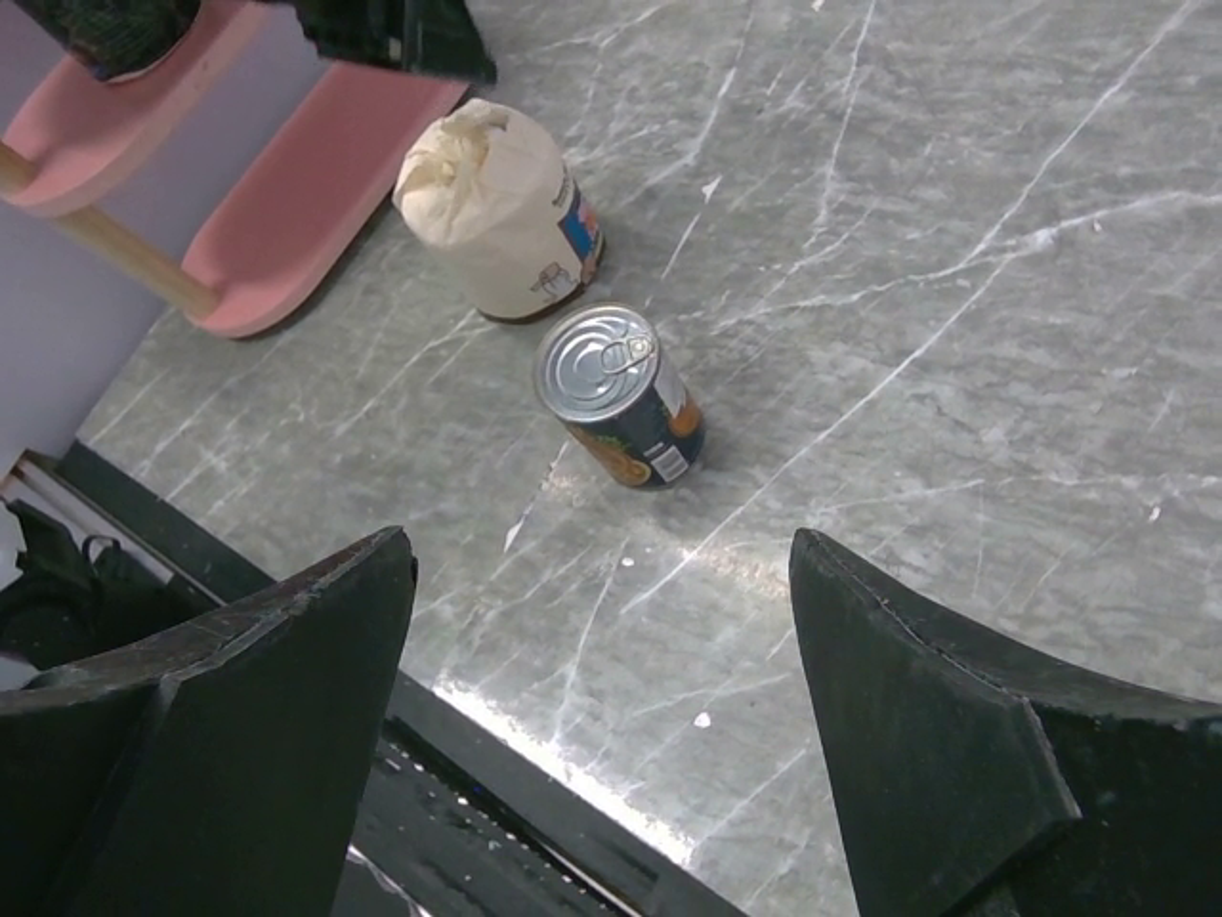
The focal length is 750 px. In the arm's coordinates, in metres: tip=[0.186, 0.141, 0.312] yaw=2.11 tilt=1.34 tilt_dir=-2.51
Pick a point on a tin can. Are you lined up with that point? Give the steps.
Tin can: at (608, 381)
Spot straight below the gripper: (816, 715)
Error right in the image: about -0.080 m
Error up in the image: about 0.164 m
Image right, in the arm's axes = (cos(yaw), sin(yaw)) = (cos(2.11), sin(2.11)) = (-0.513, 0.858)
Image up, in the arm's axes = (-sin(yaw), cos(yaw)) = (-0.858, -0.513)
Move = error right * image right + error up * image up = -0.080 * (-0.513, 0.858) + 0.164 * (-0.858, -0.513) = (-0.100, -0.153) m
New position = tip + move = (0.186, 0.141) + (-0.100, -0.153) = (0.086, -0.012) m
Distance to move = sqrt((-0.100)^2 + (-0.153)^2) = 0.183 m
Lined up (within 0.02 m)? 0.183 >= 0.02, so no
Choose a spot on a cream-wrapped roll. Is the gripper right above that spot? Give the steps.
Cream-wrapped roll: at (485, 191)
Spot straight below the gripper: (816, 715)
Error right in the image: about -0.160 m
Error up in the image: about 0.310 m
Image right, in the arm's axes = (cos(yaw), sin(yaw)) = (cos(2.11), sin(2.11)) = (-0.513, 0.858)
Image up, in the arm's axes = (-sin(yaw), cos(yaw)) = (-0.858, -0.513)
Move = error right * image right + error up * image up = -0.160 * (-0.513, 0.858) + 0.310 * (-0.858, -0.513) = (-0.184, -0.296) m
New position = tip + move = (0.186, 0.141) + (-0.184, -0.296) = (0.002, -0.155) m
Distance to move = sqrt((-0.184)^2 + (-0.296)^2) = 0.349 m
Lined up (within 0.02 m)? 0.349 >= 0.02, so no
